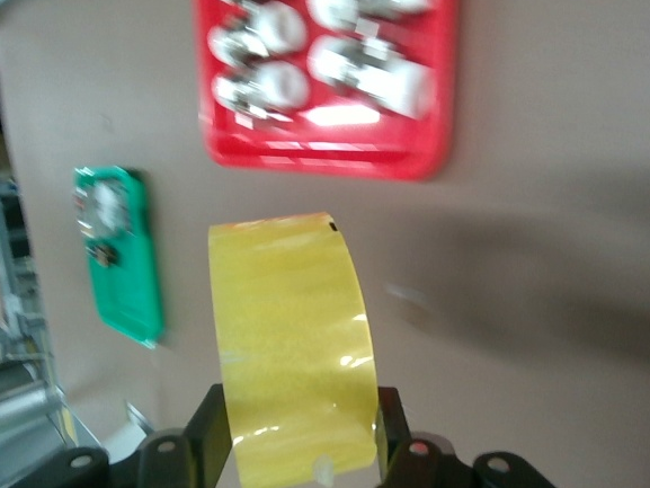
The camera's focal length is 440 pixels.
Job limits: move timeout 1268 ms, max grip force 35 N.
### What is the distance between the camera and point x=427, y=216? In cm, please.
Maybe 39 centimetres.

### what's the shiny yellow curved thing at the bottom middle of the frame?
a roll of yellow tape

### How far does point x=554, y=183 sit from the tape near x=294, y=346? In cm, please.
Somewhere around 26 centimetres.

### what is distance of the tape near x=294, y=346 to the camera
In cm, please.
The camera is 14 centimetres from the tape near x=294, y=346.

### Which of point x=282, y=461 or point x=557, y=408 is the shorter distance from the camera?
Point x=282, y=461 is nearer the lens.

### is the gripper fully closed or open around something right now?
It's partly open, with its fingers on either side of the yellow roll.

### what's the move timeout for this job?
The move timeout is 1268 ms.

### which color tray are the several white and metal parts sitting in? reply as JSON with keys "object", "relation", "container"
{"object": "white and metal parts", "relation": "in", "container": "red tray"}

